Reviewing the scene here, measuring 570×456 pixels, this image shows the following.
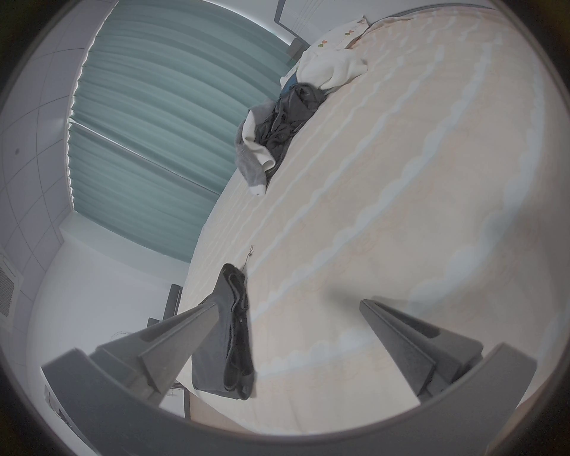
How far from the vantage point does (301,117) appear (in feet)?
1.10

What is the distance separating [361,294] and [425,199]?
0.271ft

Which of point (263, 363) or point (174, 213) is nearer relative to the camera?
point (263, 363)

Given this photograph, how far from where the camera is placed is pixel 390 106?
5.34 inches

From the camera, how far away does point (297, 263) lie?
17.1cm

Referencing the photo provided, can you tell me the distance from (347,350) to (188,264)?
9.963 feet

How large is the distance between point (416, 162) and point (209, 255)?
71.8 cm

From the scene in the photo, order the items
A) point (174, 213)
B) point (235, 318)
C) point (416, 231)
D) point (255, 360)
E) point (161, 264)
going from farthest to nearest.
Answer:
point (161, 264) → point (174, 213) → point (235, 318) → point (255, 360) → point (416, 231)

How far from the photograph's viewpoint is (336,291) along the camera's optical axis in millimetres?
117

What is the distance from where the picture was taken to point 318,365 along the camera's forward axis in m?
0.10

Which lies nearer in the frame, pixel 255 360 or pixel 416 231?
pixel 416 231

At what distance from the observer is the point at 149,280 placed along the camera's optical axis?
1945mm

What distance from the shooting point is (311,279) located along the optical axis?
0.14 meters

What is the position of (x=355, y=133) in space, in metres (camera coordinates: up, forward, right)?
(0.125, 0.174, 0.093)

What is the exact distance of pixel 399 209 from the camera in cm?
10.0

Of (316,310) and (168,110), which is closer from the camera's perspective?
(316,310)

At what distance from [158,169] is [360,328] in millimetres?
2122

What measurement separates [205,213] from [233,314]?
2.00m

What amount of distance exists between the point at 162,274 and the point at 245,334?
2.77 metres

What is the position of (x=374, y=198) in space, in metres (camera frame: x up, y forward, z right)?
(0.026, 0.122, 0.079)

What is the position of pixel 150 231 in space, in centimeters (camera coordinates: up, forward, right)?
(-4.3, 190.9, -205.9)

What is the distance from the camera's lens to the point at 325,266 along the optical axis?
0.14 metres

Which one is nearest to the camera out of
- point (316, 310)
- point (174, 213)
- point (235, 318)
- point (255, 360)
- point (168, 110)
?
point (316, 310)
